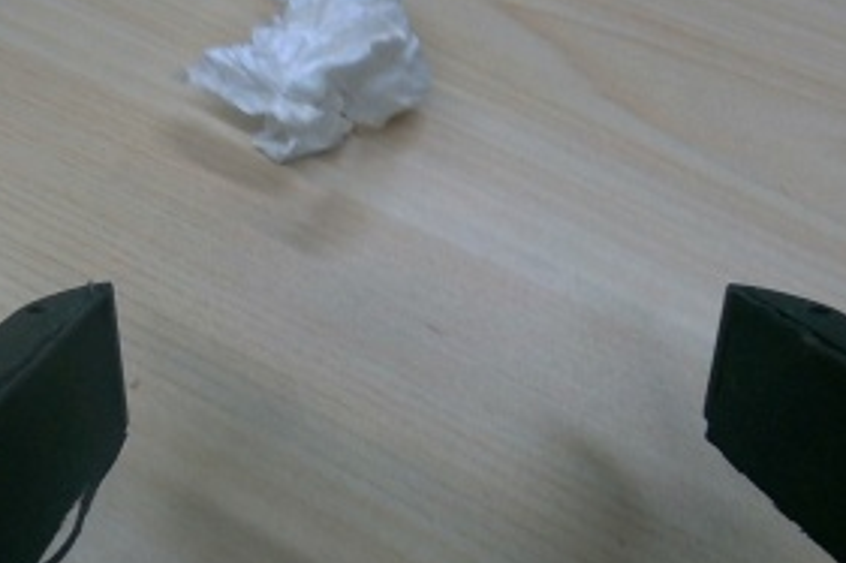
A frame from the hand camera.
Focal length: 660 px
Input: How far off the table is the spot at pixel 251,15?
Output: Approx. 0.000 m.
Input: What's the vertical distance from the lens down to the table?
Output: Approx. 0.115 m.
